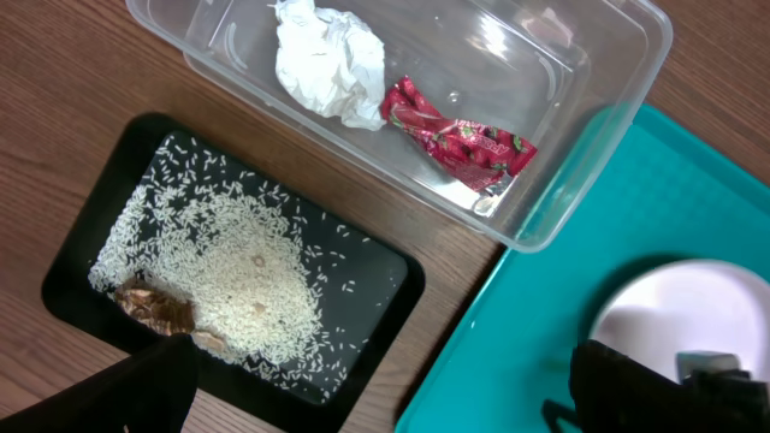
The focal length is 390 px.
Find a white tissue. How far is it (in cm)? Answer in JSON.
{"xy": [330, 61], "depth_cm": 30.4}
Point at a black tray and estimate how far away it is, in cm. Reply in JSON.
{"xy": [369, 313], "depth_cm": 36.6}
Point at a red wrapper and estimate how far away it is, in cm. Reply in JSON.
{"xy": [479, 152], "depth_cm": 30.8}
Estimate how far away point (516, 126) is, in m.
0.357
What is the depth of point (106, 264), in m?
0.345
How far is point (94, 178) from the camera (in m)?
0.338
